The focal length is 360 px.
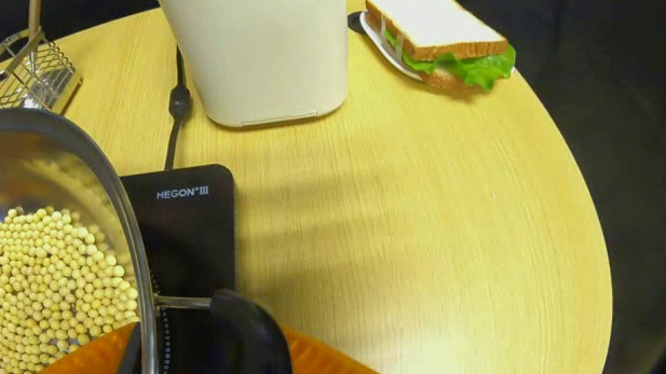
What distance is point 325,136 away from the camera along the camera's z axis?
0.885 feet

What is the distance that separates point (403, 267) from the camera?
0.715 ft

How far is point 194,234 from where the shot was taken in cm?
17.7

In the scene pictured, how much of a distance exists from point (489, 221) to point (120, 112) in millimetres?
354

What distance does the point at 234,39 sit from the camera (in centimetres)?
18.3

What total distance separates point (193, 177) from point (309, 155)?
3.68 inches

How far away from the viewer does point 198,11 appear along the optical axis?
0.159 m

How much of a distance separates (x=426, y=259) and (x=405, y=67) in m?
0.178

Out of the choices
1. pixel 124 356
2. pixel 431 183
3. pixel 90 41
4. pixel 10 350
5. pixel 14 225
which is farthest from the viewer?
pixel 90 41

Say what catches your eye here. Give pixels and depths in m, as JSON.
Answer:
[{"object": "sandwich", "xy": [439, 43], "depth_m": 0.252}, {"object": "white toaster", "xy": [249, 16], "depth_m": 0.170}, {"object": "black induction cooktop", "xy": [186, 220], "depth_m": 0.182}]

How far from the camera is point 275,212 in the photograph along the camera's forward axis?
0.772 ft

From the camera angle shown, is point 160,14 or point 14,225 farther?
point 160,14

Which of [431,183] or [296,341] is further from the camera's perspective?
[431,183]

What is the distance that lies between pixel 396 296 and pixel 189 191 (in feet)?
0.488

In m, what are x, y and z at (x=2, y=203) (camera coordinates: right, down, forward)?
(-0.203, 0.015, 0.144)

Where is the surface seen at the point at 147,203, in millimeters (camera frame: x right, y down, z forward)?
(-110, 12, 186)

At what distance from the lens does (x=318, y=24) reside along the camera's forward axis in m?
0.190

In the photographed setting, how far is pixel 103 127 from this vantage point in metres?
0.285
